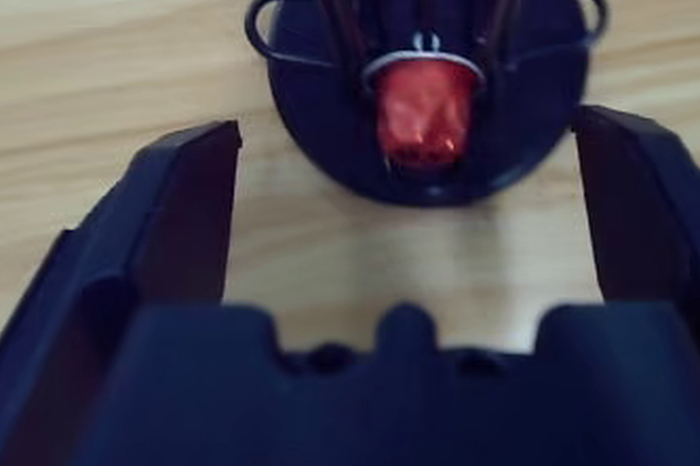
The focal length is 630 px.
Q1. How much is the width of the red capsule at pixel (424, 112)?
A1. 1.2 in

